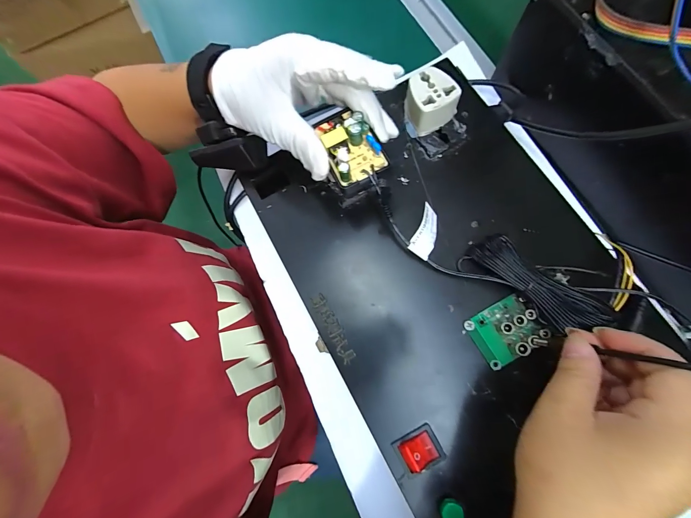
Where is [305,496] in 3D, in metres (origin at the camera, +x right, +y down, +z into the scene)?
(-0.102, 0.613, 0.782)

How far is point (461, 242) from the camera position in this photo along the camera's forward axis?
0.809 feet

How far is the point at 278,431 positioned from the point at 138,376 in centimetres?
13.8

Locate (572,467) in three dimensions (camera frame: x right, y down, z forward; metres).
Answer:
(0.105, 0.096, 0.139)

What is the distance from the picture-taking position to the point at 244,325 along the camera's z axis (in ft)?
0.92

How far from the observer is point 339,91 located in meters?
0.21

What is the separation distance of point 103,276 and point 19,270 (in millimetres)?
38

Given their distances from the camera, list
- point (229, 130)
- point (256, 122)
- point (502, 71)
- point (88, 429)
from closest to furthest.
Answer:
point (88, 429) < point (256, 122) < point (229, 130) < point (502, 71)

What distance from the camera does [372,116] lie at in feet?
0.69

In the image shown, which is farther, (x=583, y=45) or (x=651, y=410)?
(x=583, y=45)

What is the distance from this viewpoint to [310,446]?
1.438 ft

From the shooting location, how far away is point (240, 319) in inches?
10.89

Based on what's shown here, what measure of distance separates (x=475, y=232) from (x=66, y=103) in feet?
1.14

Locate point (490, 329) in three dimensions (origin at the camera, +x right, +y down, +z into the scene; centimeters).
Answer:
(10.9, 5.3, 22.7)

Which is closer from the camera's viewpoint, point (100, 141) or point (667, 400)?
point (667, 400)

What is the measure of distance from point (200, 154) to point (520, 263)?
0.28 m

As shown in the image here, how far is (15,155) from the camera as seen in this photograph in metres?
0.19

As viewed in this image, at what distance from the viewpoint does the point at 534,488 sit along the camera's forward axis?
5.70 inches

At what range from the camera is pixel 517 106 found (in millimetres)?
301

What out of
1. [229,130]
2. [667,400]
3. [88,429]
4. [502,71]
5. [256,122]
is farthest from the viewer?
[502,71]

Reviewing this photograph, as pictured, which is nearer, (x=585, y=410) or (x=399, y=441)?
(x=585, y=410)

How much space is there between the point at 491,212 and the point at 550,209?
1.77 inches

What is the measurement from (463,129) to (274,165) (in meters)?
0.17
